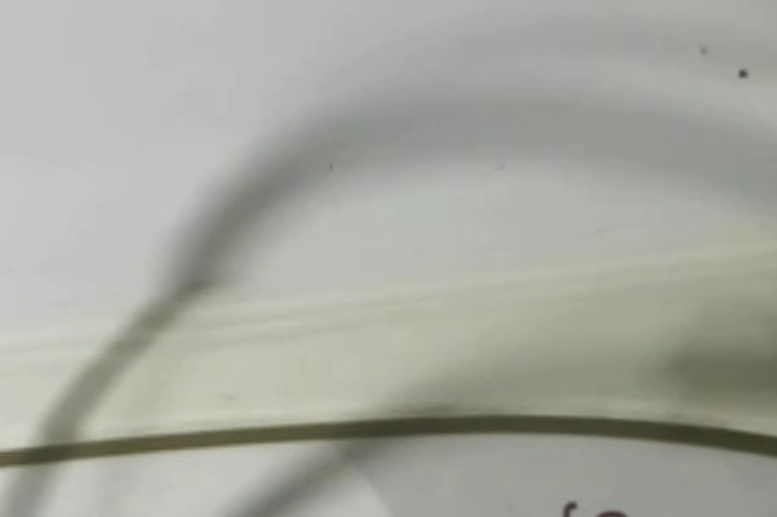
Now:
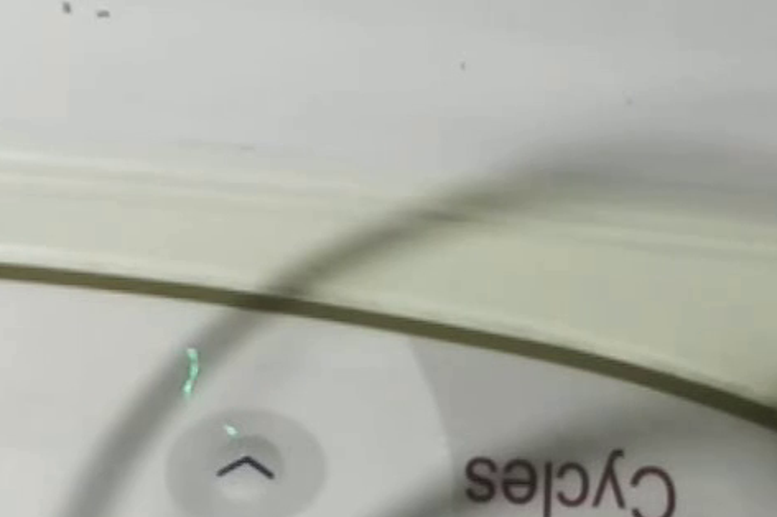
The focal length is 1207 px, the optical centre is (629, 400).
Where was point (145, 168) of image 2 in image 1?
[28, 337]
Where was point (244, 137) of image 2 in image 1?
[123, 284]
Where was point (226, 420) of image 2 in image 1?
out of view
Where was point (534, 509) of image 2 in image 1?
out of view
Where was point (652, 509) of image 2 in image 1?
out of view
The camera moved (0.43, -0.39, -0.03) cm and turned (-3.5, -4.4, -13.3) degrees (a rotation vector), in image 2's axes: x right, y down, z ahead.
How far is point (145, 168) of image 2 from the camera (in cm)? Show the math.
Same point in image 1: (28, 337)
Lens distortion: small
Without the rotation = (28, 337) rotated by (3.5, 4.4, 13.3) degrees = (172, 144)
Disparity in x = 172 − 145 = 27 px
Pixels from centre = 172 − 629 = -457 px
Depth = (focal length × move right − pixels from centre × move ahead) / disparity = (1207 × 0.43 − (-457) × (-0.03)) / 27 = (519.01 − 13.71) / 27 = 505.3 / 27 = 18.7 cm
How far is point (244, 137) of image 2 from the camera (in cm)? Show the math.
Same point in image 1: (123, 284)
Lens distortion: small
Without the rotation = (123, 284) rotated by (3.5, 4.4, 13.3) degrees = (271, 113)
Disparity in x = 271 − 244 = 27 px
Pixels from centre = 271 − 629 = -358 px
Depth = (focal length × move right − pixels from centre × move ahead) / disparity = (1207 × 0.43 − (-358) × (-0.03)) / 27 = (519.01 − 10.74) / 27 = 508.27 / 27 = 18.8 cm
